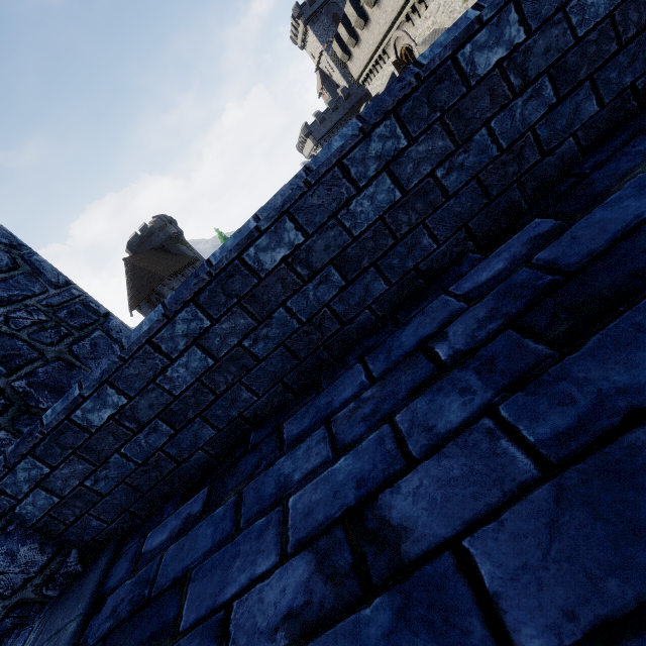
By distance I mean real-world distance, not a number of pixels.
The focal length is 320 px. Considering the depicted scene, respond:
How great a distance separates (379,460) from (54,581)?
109 inches

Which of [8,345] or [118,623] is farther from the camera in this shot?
[8,345]

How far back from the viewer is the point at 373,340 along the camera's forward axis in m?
2.01

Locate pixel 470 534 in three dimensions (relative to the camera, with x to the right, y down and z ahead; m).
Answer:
(0.41, 0.59, 0.90)

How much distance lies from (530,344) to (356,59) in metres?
36.3

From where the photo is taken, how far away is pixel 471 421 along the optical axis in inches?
45.1

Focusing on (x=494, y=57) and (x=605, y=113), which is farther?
(x=605, y=113)

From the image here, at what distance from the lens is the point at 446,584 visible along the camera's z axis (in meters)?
0.85

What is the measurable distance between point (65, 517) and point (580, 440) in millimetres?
3101

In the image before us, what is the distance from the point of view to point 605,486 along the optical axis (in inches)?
30.5

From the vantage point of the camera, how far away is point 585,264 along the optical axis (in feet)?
4.36

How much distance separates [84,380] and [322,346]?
149 centimetres

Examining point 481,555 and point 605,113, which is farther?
point 605,113

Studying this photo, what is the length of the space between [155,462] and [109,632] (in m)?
0.86

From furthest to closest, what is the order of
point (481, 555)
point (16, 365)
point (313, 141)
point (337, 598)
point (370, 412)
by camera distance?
point (313, 141) > point (16, 365) > point (370, 412) > point (337, 598) > point (481, 555)

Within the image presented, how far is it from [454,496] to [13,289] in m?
5.04

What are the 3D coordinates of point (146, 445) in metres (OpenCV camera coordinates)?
(-1.19, 0.83, 2.18)

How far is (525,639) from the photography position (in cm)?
69

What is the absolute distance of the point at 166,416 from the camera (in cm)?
212

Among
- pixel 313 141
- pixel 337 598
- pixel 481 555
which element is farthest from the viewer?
pixel 313 141

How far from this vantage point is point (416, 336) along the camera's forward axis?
1733 mm

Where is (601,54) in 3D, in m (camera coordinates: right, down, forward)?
(1.46, -1.42, 1.70)

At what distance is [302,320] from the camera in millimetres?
2010
